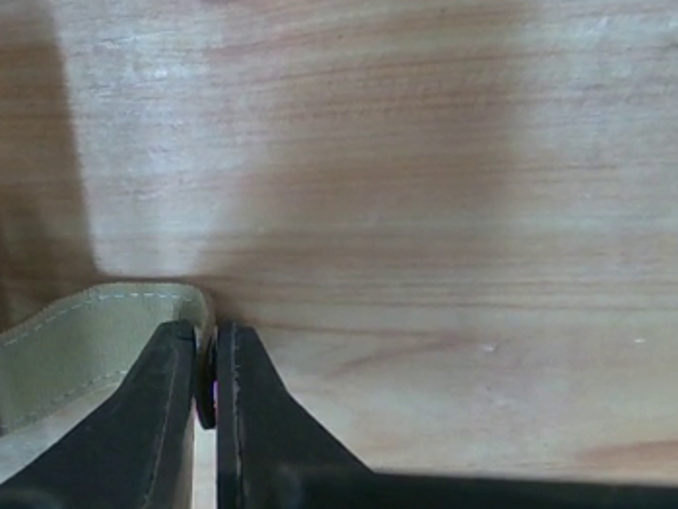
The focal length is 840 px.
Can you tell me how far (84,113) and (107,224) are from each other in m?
0.02

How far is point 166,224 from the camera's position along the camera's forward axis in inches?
5.48

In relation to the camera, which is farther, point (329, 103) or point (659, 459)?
point (659, 459)

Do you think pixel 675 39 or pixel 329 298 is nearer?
pixel 675 39

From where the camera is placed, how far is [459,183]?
0.431ft

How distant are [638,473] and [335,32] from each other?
3.68 inches

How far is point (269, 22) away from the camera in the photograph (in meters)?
0.12

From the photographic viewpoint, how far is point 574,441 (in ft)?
0.50

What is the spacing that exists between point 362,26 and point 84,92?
4.5 centimetres

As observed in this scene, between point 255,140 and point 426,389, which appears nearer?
point 255,140

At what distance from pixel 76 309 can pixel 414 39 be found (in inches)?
3.00

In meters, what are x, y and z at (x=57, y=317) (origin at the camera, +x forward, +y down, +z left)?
(0.149, 0.012, 0.052)

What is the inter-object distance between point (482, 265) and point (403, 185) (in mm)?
19

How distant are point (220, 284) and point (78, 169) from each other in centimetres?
3.1

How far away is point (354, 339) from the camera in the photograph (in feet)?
0.48

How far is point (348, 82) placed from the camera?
0.12m

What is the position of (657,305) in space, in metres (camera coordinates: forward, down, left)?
(0.138, 0.008, -0.048)

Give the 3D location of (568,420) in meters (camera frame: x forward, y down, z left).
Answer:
(0.151, 0.028, -0.038)

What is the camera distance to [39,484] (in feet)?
0.25

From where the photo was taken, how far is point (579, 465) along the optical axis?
155 millimetres

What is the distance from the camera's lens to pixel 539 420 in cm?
15.1
